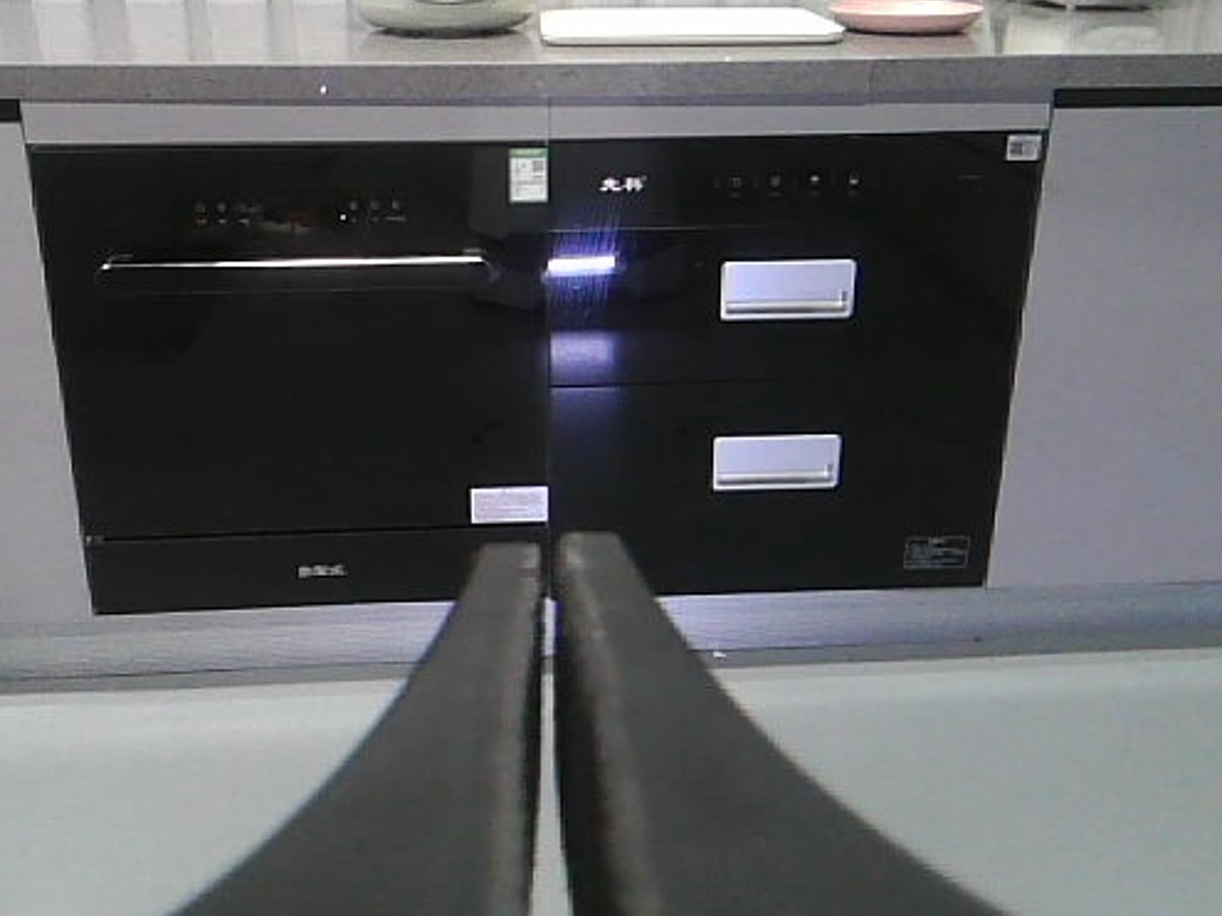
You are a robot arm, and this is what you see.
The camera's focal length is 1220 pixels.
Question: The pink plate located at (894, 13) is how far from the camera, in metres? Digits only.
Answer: 1.584

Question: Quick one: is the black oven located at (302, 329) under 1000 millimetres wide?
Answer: yes

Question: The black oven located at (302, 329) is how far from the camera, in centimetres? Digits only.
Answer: 147.5

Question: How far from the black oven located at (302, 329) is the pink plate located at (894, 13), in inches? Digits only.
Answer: 33.7

